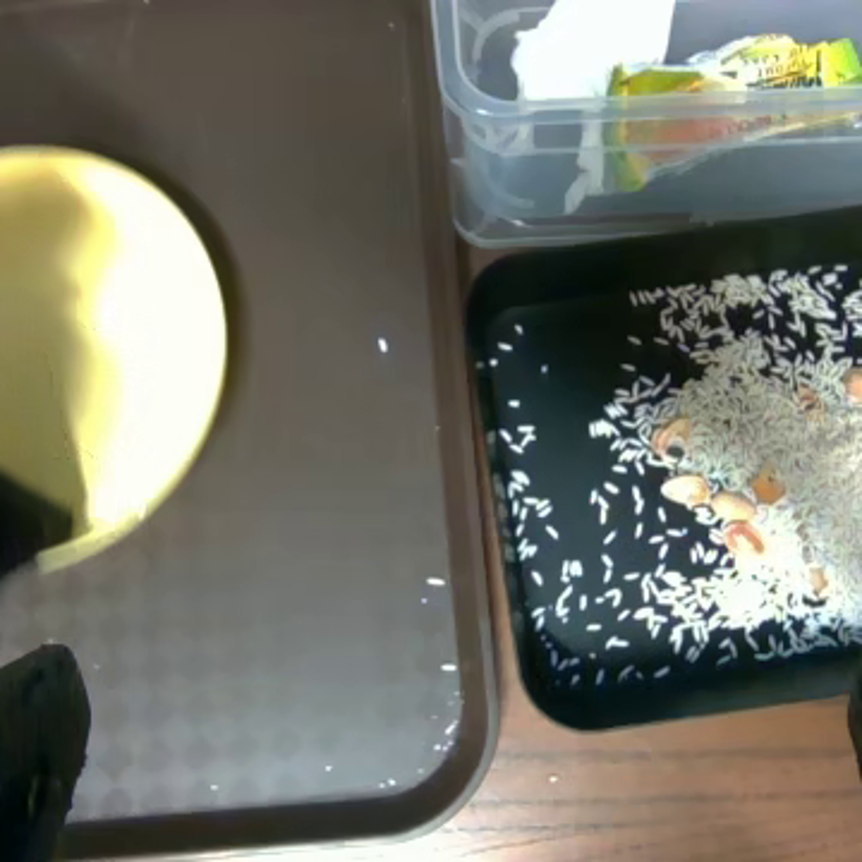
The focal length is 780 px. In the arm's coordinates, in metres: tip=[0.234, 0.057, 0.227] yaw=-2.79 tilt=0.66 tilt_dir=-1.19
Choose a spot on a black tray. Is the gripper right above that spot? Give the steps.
Black tray: at (551, 295)
Going straight down, the gripper lands at: (467, 639)
Error right in the image ≈ 0.038 m
Error up in the image ≈ 0.148 m
Image right, in the arm's axes = (cos(yaw), sin(yaw)) = (cos(-2.79), sin(-2.79)) = (-0.939, -0.344)
Image up, in the arm's axes = (-sin(yaw), cos(yaw)) = (0.344, -0.939)
Move = error right × image right + error up × image up = 0.038 × (-0.939, -0.344) + 0.148 × (0.344, -0.939) = (0.015, -0.152) m
Target = tip + move = (0.234, 0.057) + (0.015, -0.152) = (0.249, -0.095) m
Length of the move = √(0.015² + (-0.152)²) = 0.153 m
Lined up (within 0.02 m)? 0.153 ≥ 0.02, so no
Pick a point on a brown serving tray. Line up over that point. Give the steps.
Brown serving tray: at (271, 626)
Going straight down, the gripper lands at: (467, 639)
Error right in the image ≈ -0.082 m
Error up in the image ≈ 0.005 m
Image right, in the arm's axes = (cos(yaw), sin(yaw)) = (cos(-2.79), sin(-2.79)) = (-0.939, -0.344)
Image up, in the arm's axes = (-sin(yaw), cos(yaw)) = (0.344, -0.939)
Move = error right × image right + error up × image up = -0.082 × (-0.939, -0.344) + 0.005 × (0.344, -0.939) = (0.079, 0.024) m
Target = tip + move = (0.234, 0.057) + (0.079, 0.024) = (0.313, 0.081) m
Length of the move = √(0.079² + 0.024²) = 0.083 m
Lined up already (within 0.02 m)? 0.083 ≥ 0.02, so no
